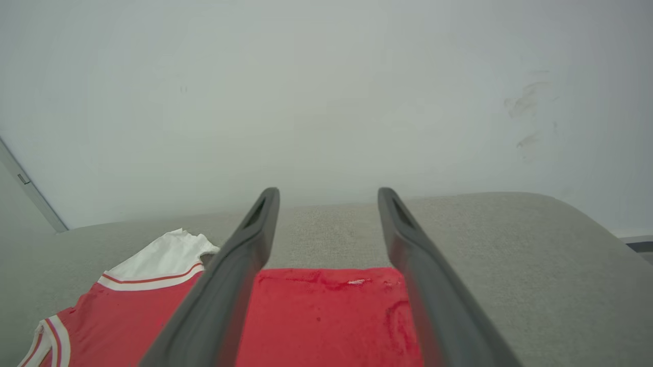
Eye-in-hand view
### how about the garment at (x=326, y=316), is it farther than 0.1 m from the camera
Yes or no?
Yes.

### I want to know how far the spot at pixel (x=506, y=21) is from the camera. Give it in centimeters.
Approx. 44.7 cm.

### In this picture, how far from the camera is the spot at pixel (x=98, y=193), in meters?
Approx. 0.748 m.

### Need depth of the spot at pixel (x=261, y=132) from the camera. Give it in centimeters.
Approx. 59.3 cm.

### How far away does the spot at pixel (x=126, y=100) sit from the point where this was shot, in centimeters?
Approx. 59.7 cm.

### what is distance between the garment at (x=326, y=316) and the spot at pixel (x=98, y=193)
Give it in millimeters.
Approx. 862 mm.

